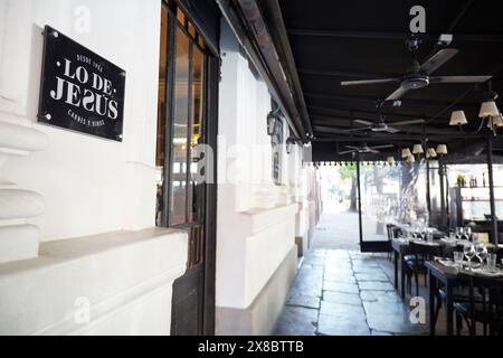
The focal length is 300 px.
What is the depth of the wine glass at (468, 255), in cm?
341.4
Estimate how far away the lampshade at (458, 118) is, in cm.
482.4
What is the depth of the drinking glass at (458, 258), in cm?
344.6
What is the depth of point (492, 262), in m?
3.119
